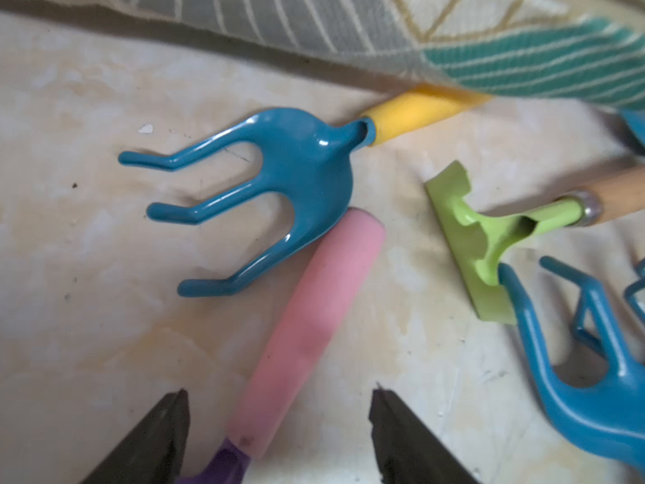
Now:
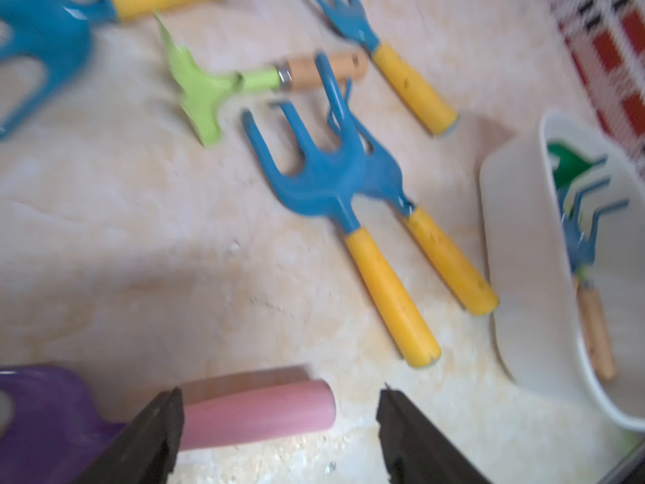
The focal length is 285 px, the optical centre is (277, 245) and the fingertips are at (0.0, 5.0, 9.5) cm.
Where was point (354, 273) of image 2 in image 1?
out of view
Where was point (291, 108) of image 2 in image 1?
[598, 290]
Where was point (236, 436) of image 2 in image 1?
out of view
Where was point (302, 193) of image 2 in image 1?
[592, 418]
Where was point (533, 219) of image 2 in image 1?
out of view
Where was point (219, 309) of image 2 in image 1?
out of view
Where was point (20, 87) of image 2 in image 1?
[258, 223]
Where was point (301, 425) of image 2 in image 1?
out of view
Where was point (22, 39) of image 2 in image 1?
[271, 170]
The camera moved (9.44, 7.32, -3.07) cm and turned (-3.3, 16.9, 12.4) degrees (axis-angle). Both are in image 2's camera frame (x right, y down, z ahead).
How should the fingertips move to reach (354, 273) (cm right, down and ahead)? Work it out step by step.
Match in image 1: out of view, so can't triangulate
Depth ≈ 21.9 cm
Right of the camera ≈ 5.9 cm
Down from the camera ≈ 2.0 cm
From the fingertips = (right, down, depth) - fingertips = (5.9, 2.0, 21.9) - (0.0, 5.0, 9.5) = (5.9, -3.0, 12.4) cm
Would the fingertips close on that exact spot? no
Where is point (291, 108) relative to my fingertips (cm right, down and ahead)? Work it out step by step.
Match in image 1: (598, 290)
Lens distortion: small
With the camera's turn undone = (598, 290) rotated by (3.3, -16.9, -12.4) degrees = (452, 219)
Parallax in x = 452 - 291 = 161 px
Pixels from centre = 452 - 277 = 175 px
Depth = (focal length × move right - pixels from centre × move ahead) / parallax = (285 × 9.44 - 175 × (-3.07)) / 161 = (2690.4 - (-537.25)) / 161 = 3227.65 / 161 = 20.0 cm
Right of the camera ≈ 1.0 cm
Down from the camera ≈ -9.1 cm
From the fingertips = (right, down, depth) - fingertips = (1.0, -9.1, 20.0) - (0.0, 5.0, 9.5) = (1.0, -14.1, 10.5) cm
Would the fingertips close on that exact spot? no
